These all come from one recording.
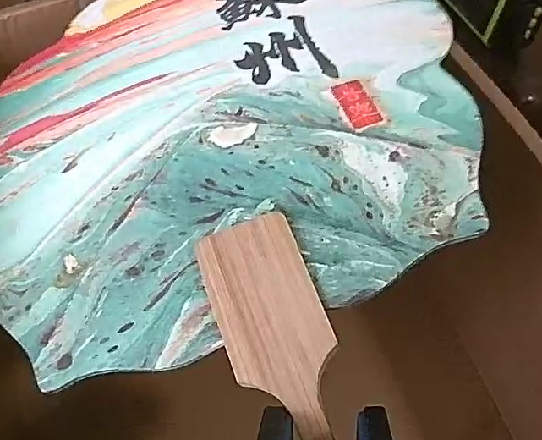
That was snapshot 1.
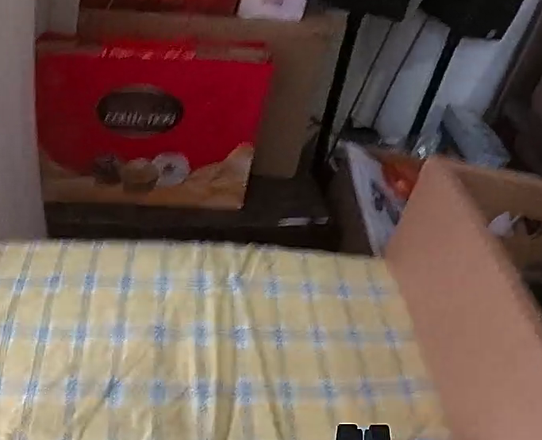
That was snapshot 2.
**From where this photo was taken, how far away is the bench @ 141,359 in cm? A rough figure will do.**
32 centimeters.

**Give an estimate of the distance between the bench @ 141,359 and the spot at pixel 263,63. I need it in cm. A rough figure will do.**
41 centimeters.

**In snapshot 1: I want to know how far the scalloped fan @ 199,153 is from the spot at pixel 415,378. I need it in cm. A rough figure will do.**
16 centimeters.

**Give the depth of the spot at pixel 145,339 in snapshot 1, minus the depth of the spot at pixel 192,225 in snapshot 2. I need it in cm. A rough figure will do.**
-59 centimeters.

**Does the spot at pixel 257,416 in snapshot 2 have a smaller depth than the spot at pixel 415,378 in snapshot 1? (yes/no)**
No.

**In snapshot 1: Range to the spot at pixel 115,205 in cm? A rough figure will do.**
13 centimeters.

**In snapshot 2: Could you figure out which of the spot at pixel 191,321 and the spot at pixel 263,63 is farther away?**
The spot at pixel 263,63.

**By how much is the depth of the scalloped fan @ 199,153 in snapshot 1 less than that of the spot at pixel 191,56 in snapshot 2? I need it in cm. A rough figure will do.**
45 centimeters.

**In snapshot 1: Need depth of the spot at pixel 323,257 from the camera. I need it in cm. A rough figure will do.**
13 centimeters.

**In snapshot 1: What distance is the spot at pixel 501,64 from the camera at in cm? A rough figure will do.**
44 centimeters.

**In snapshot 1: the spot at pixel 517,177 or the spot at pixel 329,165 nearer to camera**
The spot at pixel 329,165.

